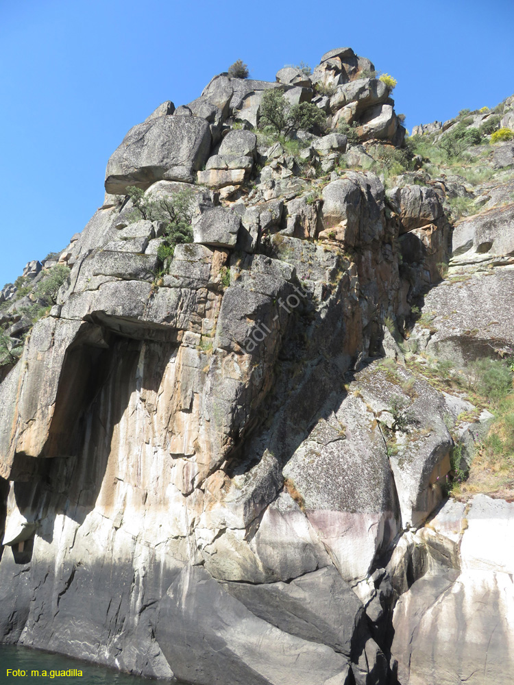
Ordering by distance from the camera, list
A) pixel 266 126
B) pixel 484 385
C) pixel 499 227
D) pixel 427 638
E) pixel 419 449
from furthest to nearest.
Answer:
pixel 266 126
pixel 499 227
pixel 484 385
pixel 419 449
pixel 427 638

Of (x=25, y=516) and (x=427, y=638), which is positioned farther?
(x=25, y=516)

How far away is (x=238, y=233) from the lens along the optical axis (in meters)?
13.4

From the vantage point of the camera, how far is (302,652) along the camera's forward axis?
32.9 feet

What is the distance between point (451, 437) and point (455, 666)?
17.7ft

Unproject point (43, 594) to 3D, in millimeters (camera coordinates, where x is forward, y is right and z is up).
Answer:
(13570, -6122, -7243)

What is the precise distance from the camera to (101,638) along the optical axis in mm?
12258

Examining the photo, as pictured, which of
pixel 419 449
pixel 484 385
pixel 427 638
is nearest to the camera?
pixel 427 638

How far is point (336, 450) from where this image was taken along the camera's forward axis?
1241 cm

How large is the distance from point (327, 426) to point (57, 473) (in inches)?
330

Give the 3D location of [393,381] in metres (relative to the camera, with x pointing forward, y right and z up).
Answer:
(14.39, 4.16, -1.20)

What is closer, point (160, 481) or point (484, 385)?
point (160, 481)

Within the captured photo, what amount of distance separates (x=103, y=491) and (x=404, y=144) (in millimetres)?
22466

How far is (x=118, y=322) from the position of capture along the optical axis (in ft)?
43.3

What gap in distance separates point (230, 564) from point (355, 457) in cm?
404

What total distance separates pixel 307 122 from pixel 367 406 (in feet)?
49.8

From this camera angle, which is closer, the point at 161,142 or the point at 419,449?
the point at 419,449

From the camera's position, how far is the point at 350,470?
11984 millimetres

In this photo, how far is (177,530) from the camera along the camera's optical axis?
470 inches

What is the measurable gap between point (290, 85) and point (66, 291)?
18.5 metres

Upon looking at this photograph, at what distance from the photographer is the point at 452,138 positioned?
1127 inches

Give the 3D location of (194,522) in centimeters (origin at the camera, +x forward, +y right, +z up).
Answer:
(1176, -156, -447)

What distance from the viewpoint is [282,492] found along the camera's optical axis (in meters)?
11.6
